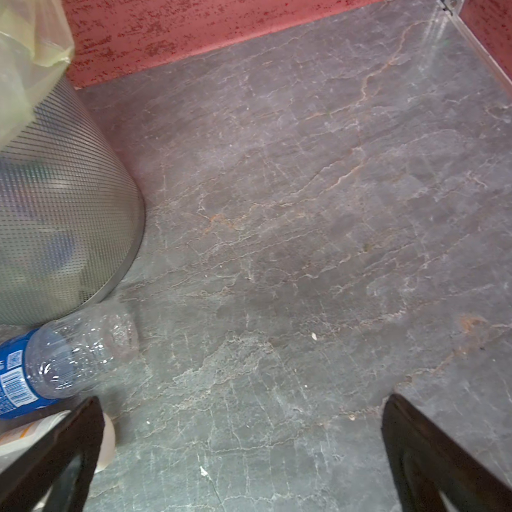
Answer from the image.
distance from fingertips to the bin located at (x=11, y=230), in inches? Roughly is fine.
8in.

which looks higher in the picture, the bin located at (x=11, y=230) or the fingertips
The bin located at (x=11, y=230).

